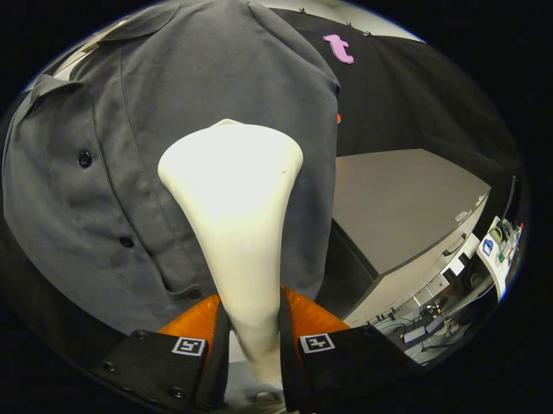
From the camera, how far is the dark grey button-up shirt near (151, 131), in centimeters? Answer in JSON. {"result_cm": 11.9}
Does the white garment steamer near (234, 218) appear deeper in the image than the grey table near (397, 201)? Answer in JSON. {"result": false}
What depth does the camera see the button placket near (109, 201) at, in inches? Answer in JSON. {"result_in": 4.7}
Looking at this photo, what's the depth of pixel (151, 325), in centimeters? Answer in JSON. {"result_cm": 20.1}
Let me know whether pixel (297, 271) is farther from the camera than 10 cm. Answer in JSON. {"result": true}
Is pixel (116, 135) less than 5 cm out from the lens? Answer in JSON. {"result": false}
